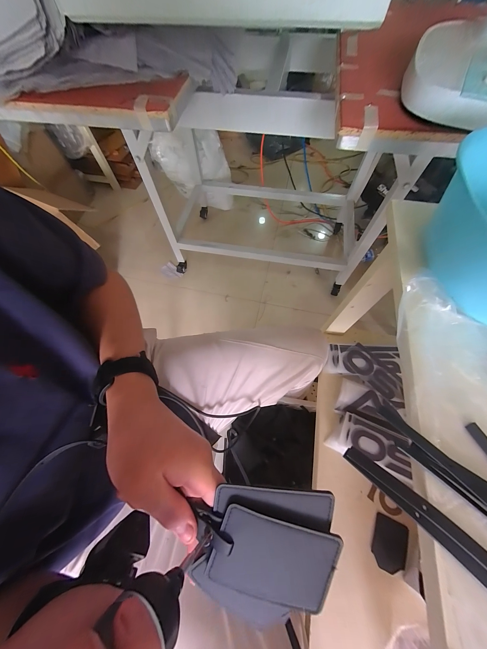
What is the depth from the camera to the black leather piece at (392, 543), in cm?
42.5
